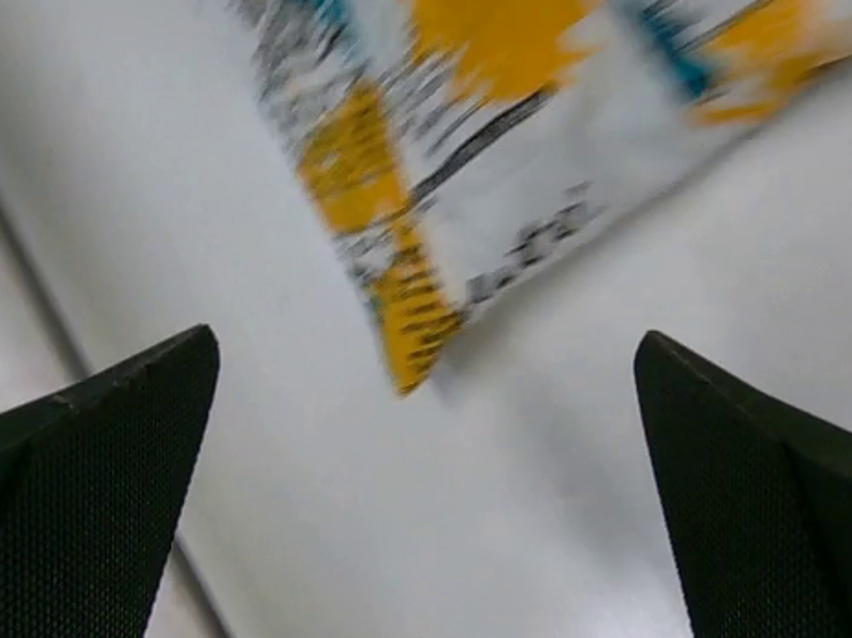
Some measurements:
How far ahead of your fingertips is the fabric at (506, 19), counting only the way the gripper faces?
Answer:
12.7 centimeters
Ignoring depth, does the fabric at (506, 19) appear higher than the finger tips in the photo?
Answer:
yes
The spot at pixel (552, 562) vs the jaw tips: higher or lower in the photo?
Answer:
lower
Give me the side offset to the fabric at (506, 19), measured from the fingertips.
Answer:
right: 2.2 centimeters
